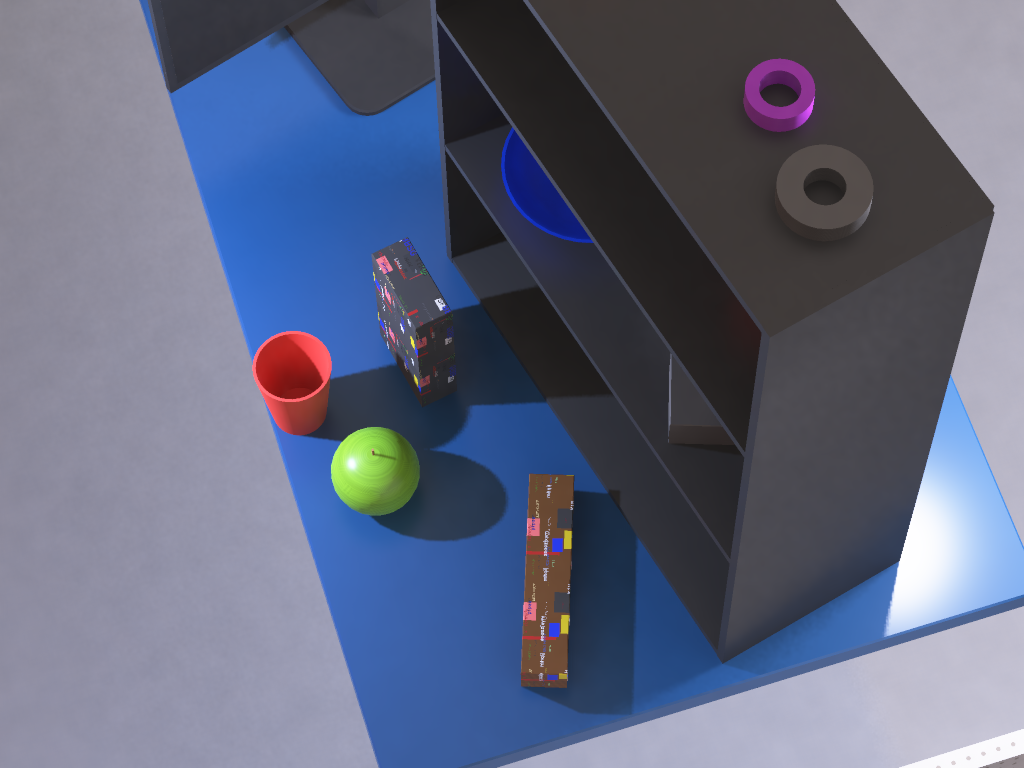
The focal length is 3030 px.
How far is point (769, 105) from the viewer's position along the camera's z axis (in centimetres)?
227.9

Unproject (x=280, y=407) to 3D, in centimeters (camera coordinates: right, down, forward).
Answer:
(-21.9, 2.2, 286.1)

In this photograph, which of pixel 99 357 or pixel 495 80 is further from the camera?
pixel 99 357

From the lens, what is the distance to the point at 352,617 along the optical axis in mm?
2851

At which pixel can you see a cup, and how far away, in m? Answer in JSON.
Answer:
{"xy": [294, 380], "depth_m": 2.940}

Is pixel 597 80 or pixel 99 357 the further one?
pixel 99 357

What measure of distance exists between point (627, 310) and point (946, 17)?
5.360 feet

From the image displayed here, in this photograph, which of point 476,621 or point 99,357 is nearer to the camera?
point 476,621

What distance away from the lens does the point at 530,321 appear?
2.973 m

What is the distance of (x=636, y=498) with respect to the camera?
289.0cm

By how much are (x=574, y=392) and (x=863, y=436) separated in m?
0.486

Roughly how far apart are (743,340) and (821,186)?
22.8cm

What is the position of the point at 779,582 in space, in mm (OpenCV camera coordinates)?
(240, 178, 2716)

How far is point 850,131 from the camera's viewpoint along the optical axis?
2.290 m

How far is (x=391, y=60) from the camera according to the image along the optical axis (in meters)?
3.105

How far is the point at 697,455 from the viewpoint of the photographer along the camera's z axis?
8.741ft

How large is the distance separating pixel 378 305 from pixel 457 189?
0.136m

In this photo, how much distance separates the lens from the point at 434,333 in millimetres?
2820
